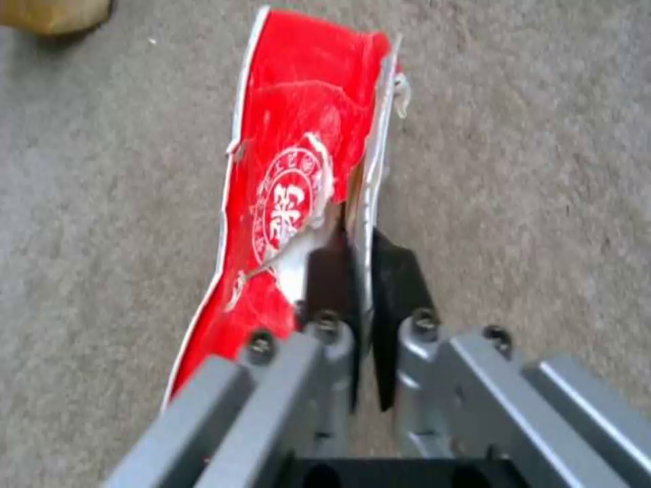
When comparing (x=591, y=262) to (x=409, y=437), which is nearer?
(x=409, y=437)

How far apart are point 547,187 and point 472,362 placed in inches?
6.16

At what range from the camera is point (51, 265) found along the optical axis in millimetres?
179

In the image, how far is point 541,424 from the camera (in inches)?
2.34

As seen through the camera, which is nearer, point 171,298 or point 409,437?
point 409,437

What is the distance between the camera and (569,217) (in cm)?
18.4

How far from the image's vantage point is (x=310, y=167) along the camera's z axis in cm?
14.8

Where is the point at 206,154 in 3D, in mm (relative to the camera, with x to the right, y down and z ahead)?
(-71, -41, 196)

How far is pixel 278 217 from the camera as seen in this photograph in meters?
0.149

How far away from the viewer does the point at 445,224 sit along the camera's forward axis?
184 millimetres

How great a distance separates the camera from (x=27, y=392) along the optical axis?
16.2cm

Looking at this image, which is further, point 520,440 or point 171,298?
point 171,298

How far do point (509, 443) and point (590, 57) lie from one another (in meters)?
0.237

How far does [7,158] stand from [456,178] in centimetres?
26.9

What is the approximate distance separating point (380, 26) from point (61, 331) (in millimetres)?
229

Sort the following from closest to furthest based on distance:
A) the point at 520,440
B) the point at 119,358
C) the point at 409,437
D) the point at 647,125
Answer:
the point at 520,440 → the point at 409,437 → the point at 119,358 → the point at 647,125

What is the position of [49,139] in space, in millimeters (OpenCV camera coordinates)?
(-170, -49, 201)

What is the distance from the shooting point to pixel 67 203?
189 millimetres

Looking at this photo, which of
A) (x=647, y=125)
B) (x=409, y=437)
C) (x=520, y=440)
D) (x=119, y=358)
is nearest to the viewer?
(x=520, y=440)

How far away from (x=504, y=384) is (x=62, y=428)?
0.192m

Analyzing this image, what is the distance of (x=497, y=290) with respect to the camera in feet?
0.567

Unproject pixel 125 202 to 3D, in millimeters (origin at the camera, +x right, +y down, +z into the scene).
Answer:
(-115, -18, 188)

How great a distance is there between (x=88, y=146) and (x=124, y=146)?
0.022m
